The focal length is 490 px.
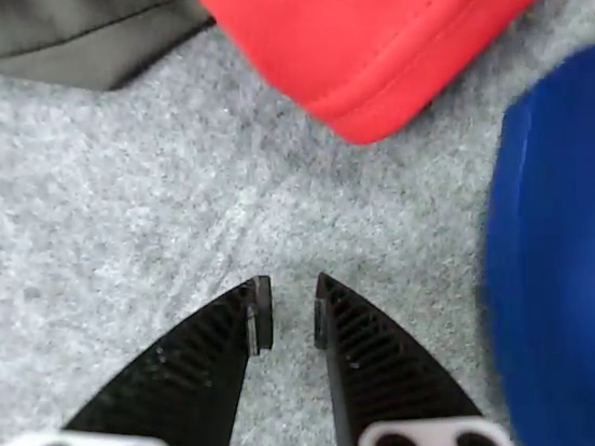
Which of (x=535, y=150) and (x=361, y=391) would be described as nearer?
(x=361, y=391)

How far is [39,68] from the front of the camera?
121mm

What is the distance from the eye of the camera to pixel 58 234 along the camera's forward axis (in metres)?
0.131

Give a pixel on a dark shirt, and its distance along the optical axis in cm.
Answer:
(55, 11), 11.7 cm

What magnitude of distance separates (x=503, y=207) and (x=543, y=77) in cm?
3.6

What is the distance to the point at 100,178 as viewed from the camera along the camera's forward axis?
0.128 m

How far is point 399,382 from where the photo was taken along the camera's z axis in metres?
0.091

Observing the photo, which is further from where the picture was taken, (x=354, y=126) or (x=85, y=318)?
(x=85, y=318)

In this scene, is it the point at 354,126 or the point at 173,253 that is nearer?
the point at 354,126

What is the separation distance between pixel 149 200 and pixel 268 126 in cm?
3.7

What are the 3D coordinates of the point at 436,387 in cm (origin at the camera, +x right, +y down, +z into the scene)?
(2.5, 2.9, 9.0)

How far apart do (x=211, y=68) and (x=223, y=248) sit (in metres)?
0.047

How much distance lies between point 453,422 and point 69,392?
108 mm

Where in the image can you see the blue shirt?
(573, 260)

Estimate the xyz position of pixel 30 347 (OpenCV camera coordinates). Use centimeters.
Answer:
(-7.4, 3.4, 13.6)

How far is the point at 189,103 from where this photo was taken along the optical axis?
0.410 feet

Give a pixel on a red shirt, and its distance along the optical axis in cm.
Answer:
(389,35), 9.1 cm

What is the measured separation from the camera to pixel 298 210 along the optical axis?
13.0cm

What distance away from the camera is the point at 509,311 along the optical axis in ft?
0.400

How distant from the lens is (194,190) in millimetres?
129
